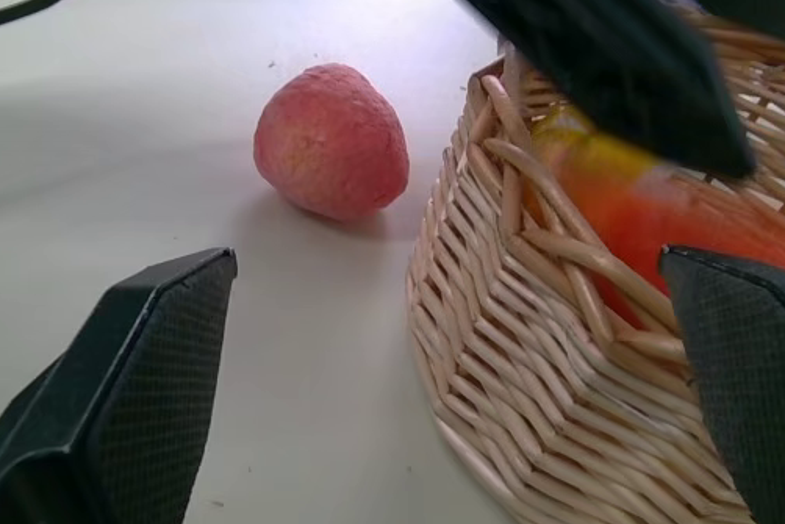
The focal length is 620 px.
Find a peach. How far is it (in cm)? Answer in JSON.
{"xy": [327, 139], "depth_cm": 23.6}
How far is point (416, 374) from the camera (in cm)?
21.7
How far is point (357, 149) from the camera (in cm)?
23.8
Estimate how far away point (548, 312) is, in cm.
14.7
